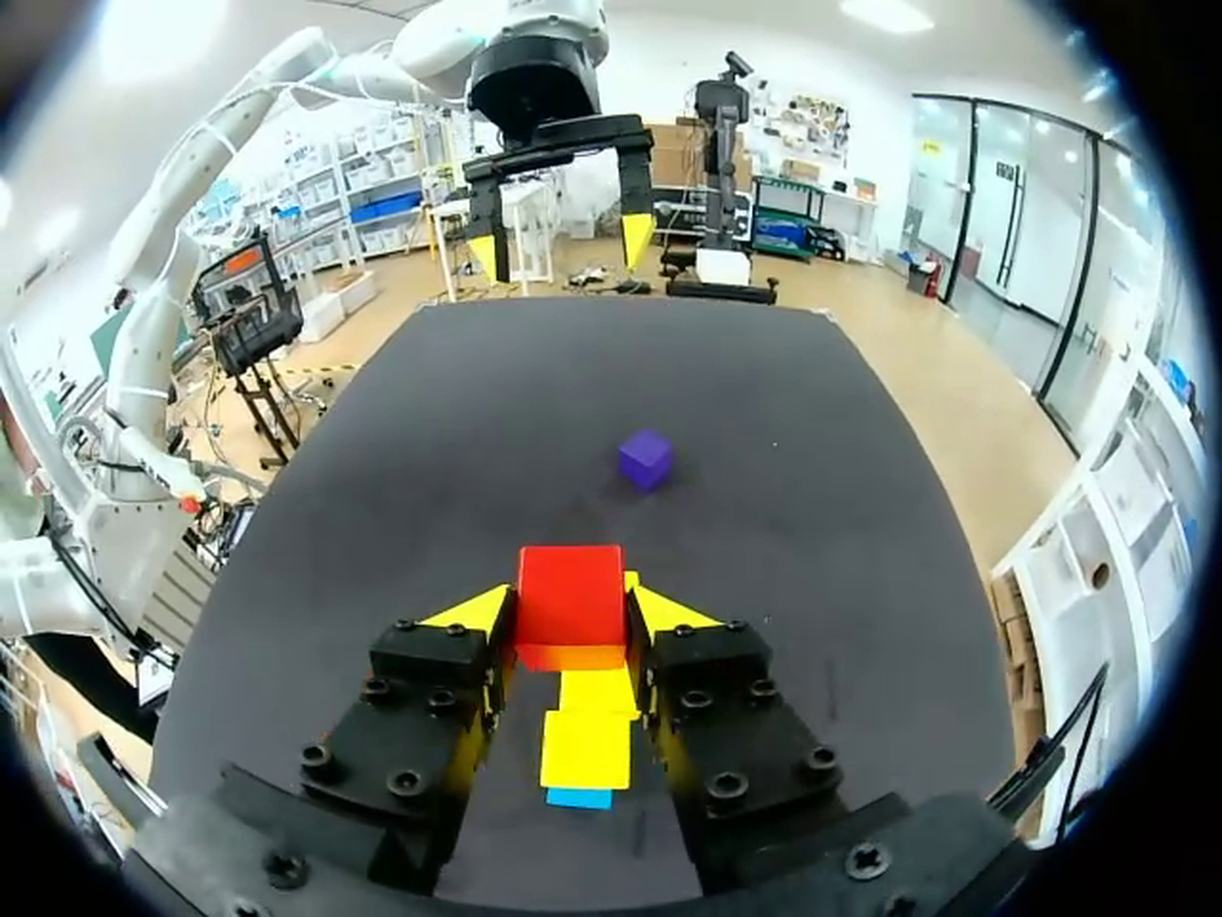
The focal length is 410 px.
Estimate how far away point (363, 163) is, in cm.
302.9
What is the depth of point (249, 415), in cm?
179.1
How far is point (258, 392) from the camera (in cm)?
112.6
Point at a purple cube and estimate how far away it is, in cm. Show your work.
Pixel: (646, 453)
Edges: (628, 439), (665, 477)
Span in pixels = √((665 − 628)² + (477 − 439)²) = 53 px
Physical span ≈ 4.1 cm
Depth = focal length × physical span / span in pixels = 410 × 4.1 / 53 = 31.7 cm
